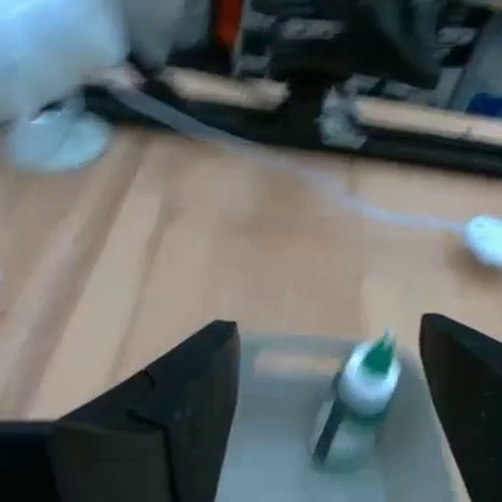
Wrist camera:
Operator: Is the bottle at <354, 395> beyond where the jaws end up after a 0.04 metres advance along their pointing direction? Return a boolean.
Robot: true
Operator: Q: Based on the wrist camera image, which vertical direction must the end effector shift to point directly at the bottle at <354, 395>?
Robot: down
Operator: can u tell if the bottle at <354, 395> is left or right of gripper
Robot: right
